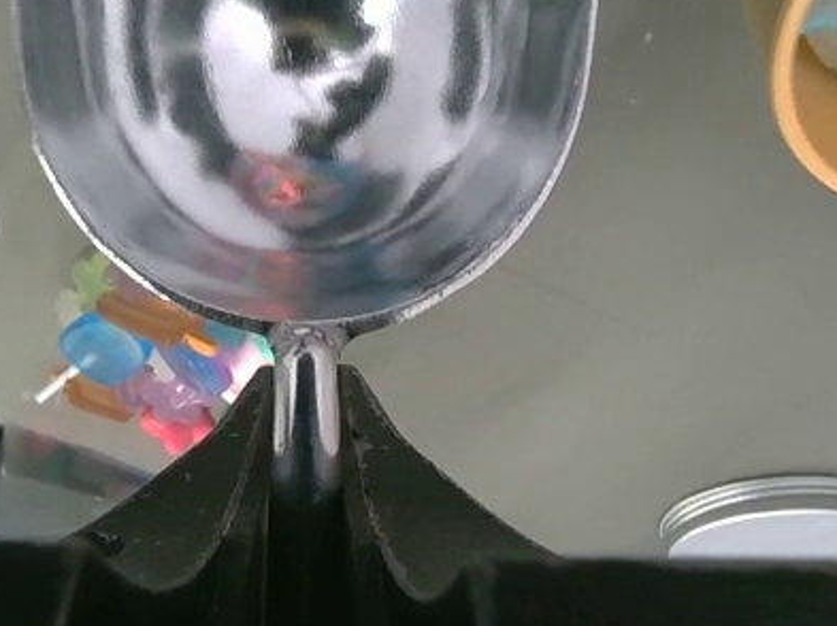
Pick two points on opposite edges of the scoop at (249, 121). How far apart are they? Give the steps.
Actual size ≈ 6.6 cm
Edges: (30, 121), (576, 121)
Size in the image = 576 - 30 = 546 px
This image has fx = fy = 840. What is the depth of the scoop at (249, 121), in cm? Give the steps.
Distance from the camera = focal length × actual size / size in the image = 840 × 6.6 / 546 = 10.2 cm
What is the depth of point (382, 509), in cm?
8.1
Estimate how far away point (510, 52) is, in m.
0.101
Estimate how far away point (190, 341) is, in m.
0.203
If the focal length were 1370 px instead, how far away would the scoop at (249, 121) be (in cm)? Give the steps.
Distance from the camera = focal length × actual size / size in the image = 1370 × 6.6 / 546 = 16.6 cm
